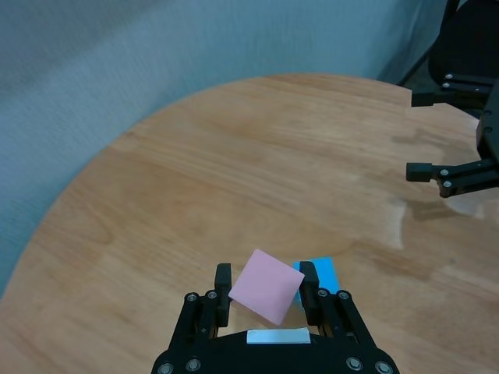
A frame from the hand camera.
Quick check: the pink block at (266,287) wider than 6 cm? no
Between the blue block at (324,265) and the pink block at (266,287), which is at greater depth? blue block
